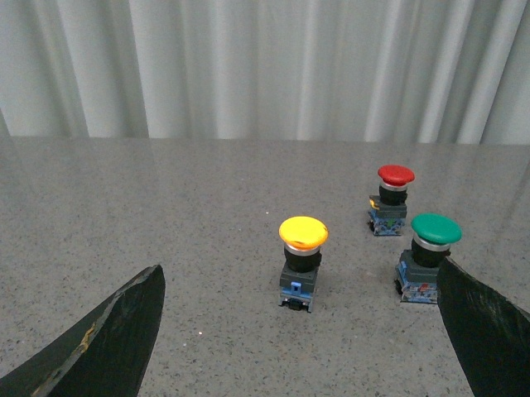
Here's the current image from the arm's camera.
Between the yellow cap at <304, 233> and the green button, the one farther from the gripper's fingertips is the green button.
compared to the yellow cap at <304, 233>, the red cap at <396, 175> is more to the right in this shot.
